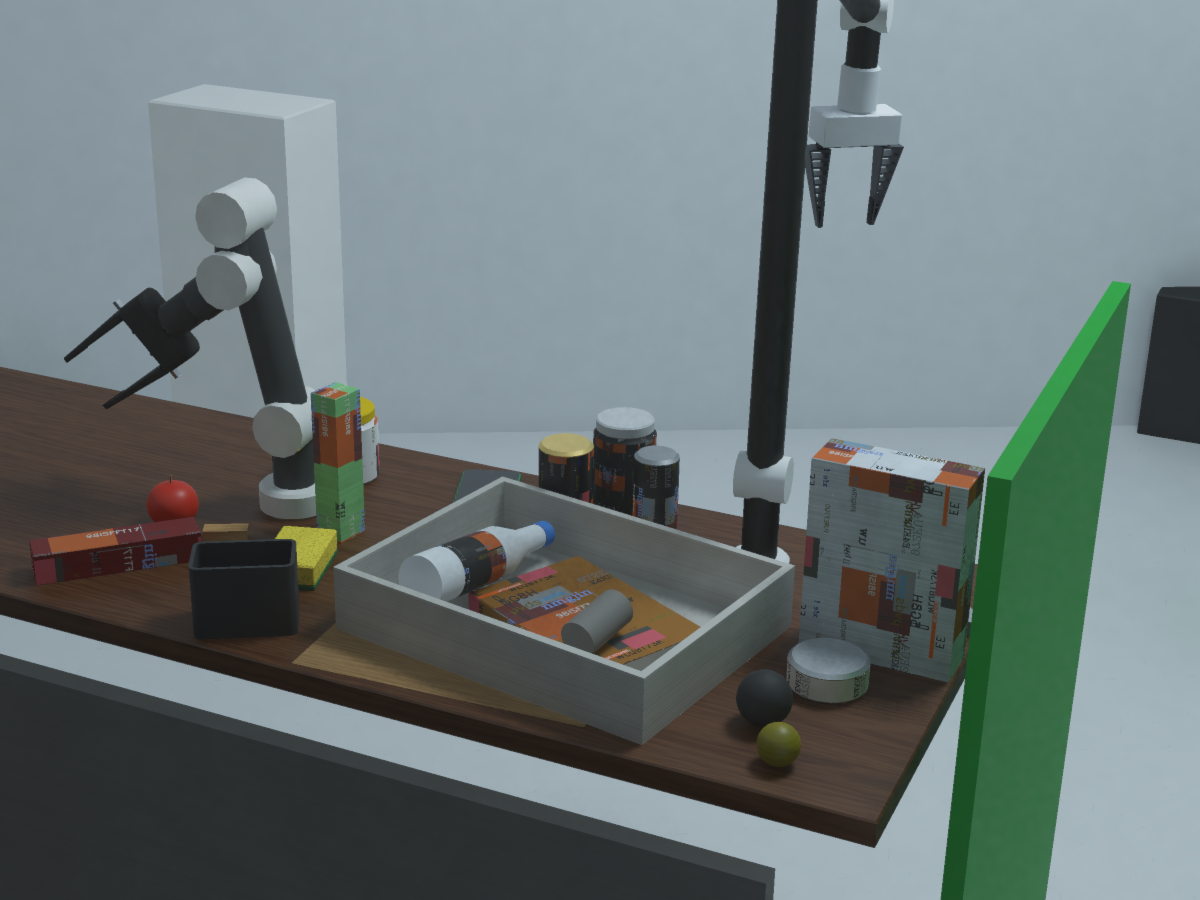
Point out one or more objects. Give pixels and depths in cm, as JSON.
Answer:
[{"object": "box", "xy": [891, 555], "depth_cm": 187.2}, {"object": "block", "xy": [225, 532], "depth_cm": 216.8}]

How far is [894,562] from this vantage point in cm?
187.3

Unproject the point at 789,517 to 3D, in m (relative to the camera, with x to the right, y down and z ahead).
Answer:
(0.434, 0.155, 4.148)

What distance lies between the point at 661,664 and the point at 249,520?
0.683 metres

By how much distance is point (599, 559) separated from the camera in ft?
6.950

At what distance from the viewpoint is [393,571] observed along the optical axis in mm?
2025

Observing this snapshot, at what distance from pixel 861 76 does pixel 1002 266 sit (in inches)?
91.82

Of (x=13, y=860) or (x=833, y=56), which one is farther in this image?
(x=833, y=56)

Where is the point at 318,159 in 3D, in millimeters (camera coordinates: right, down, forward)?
(-539, -556, 3466)

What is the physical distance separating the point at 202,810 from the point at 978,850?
0.705m

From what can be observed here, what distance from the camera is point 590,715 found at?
180.0cm

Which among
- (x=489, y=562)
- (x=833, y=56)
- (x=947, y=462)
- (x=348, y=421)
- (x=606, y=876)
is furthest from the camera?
(x=833, y=56)

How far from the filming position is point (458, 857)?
54.98 inches

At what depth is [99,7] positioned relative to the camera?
13.479 feet

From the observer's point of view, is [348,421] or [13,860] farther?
[348,421]

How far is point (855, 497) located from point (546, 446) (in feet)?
1.421

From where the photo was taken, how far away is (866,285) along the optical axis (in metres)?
4.502

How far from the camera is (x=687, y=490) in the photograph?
4276 mm
